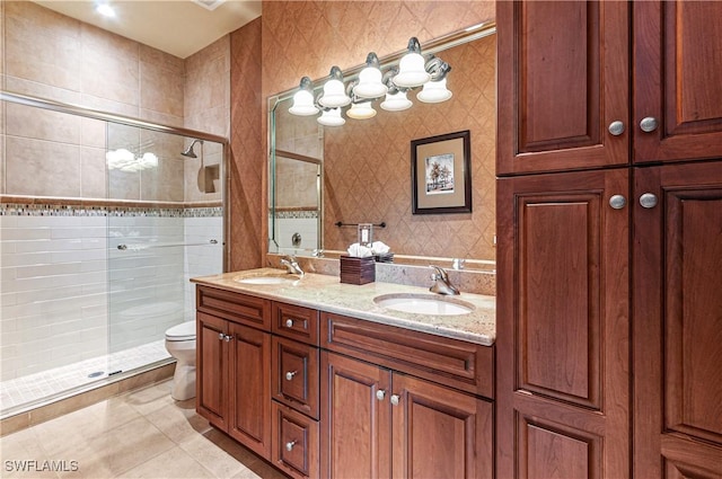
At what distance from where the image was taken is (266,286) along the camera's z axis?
5.83 feet

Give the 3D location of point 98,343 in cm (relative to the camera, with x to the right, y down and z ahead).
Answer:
(-206, 81, 279)

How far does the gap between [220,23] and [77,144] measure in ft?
4.64

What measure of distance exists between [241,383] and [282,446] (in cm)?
36

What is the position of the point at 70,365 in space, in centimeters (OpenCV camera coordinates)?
(-214, 93, 262)

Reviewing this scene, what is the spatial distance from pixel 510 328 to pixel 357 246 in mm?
1028

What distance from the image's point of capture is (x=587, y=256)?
0.89 m

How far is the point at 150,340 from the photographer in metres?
2.84

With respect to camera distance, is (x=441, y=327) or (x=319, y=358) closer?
(x=441, y=327)

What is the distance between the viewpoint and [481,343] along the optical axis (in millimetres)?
1031

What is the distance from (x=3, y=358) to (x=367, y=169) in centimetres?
273

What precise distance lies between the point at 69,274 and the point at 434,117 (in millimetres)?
2818

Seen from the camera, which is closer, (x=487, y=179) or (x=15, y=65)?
(x=487, y=179)

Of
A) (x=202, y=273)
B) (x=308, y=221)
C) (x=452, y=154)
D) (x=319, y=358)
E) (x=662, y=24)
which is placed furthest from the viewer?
(x=202, y=273)

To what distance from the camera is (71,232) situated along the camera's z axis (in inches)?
104

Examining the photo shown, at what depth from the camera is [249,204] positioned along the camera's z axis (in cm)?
266

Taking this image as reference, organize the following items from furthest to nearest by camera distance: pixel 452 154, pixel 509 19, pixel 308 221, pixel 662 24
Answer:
pixel 308 221 > pixel 452 154 > pixel 509 19 > pixel 662 24

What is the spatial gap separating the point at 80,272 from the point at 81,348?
1.92 feet

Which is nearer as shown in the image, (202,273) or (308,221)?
(308,221)

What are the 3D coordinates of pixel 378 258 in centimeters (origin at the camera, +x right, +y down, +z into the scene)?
(9, 10, 190)

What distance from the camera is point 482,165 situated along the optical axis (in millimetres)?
1583

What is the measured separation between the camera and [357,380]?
1.30m

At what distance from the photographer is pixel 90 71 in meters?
2.71
